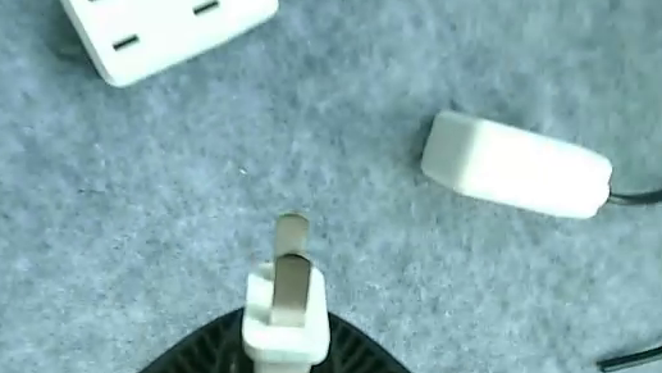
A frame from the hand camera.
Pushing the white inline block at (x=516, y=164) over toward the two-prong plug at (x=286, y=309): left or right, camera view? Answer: left
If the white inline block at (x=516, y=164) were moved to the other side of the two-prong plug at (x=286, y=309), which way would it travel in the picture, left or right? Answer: left
